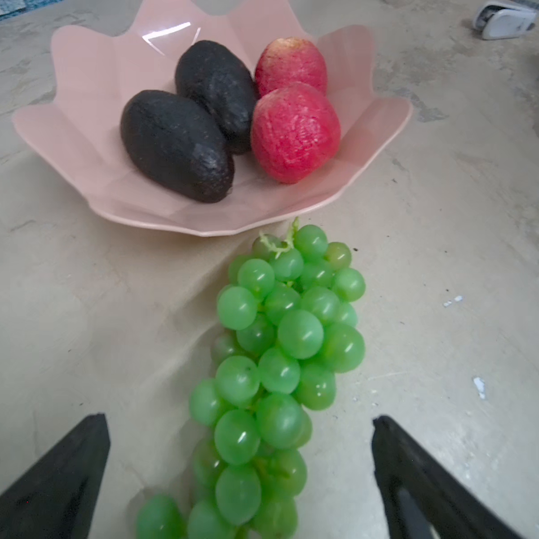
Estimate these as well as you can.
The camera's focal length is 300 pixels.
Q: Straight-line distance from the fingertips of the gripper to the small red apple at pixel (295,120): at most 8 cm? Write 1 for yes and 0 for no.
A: 0
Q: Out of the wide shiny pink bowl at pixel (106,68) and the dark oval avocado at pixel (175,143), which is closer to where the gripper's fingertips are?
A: the dark oval avocado
